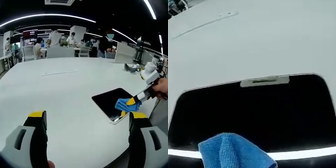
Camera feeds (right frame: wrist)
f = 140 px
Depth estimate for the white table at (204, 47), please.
29.8 cm.
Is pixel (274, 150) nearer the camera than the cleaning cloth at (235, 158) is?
No.
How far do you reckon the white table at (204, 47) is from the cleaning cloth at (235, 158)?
26.6 cm.
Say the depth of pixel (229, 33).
31.3 cm.
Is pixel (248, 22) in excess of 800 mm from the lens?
No.
